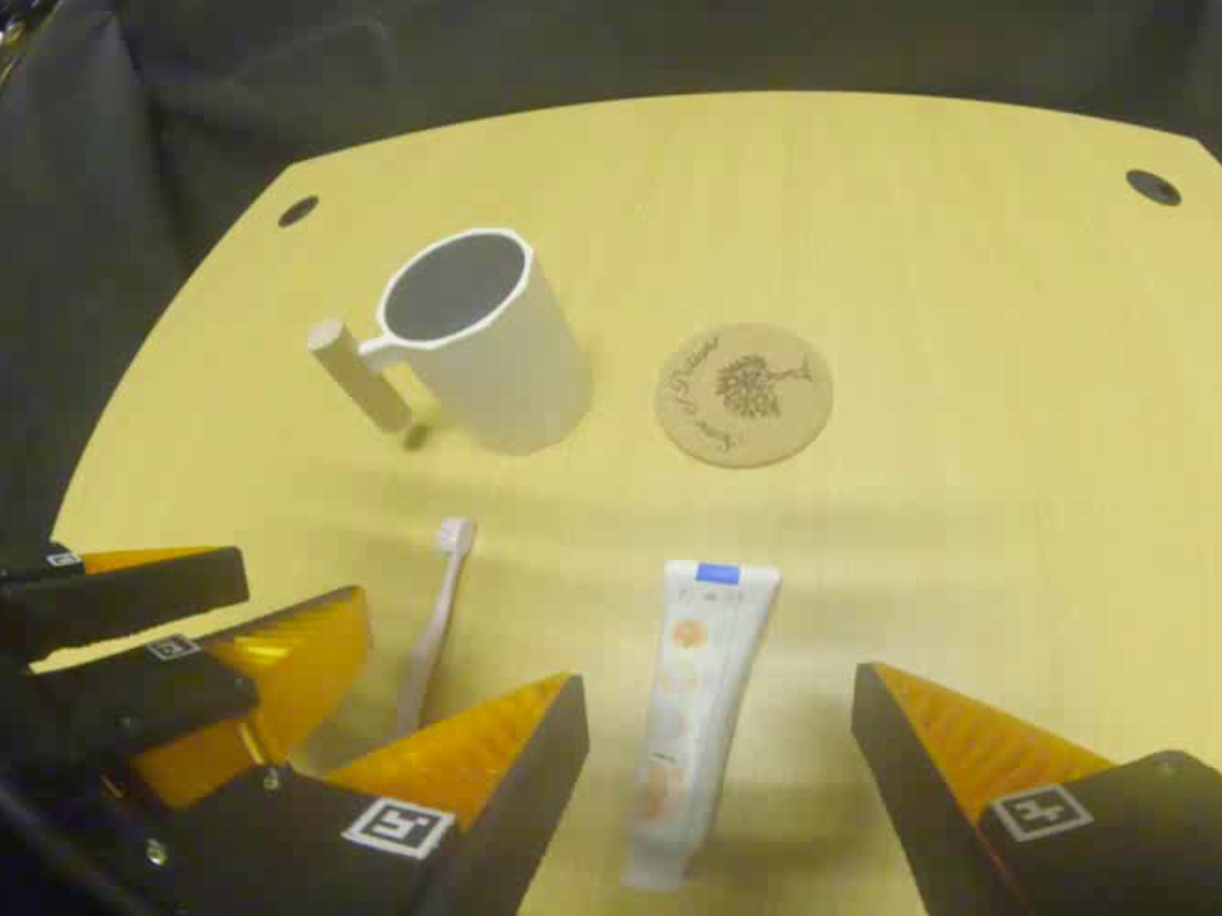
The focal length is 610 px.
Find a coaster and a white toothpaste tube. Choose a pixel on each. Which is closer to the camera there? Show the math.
Coaster: pixel (746, 381), depth ≈ 27.5 cm
White toothpaste tube: pixel (720, 594), depth ≈ 21.3 cm
Comparison: 21.3 < 27.5
Closer to the camera: white toothpaste tube
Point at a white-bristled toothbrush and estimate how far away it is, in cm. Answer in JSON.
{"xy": [457, 533], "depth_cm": 24.2}
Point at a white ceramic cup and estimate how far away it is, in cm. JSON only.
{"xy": [507, 347], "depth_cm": 21.1}
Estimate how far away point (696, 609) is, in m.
0.211
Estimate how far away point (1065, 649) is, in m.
0.195
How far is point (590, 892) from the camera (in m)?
0.166
